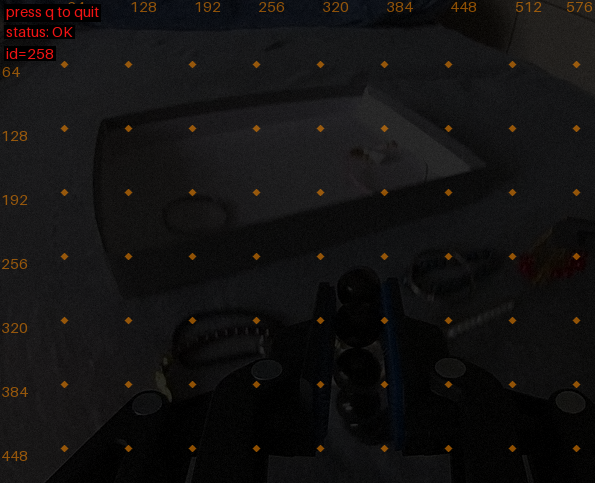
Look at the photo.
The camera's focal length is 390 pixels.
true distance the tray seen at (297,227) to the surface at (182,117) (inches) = 7.5
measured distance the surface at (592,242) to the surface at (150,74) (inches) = 22.3
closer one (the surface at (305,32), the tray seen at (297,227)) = tray seen at (297,227)
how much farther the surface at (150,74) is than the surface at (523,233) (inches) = 8.9
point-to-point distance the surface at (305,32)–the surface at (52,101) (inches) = 23.6
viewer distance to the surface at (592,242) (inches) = 7.5
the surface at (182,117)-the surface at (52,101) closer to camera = surface at (182,117)
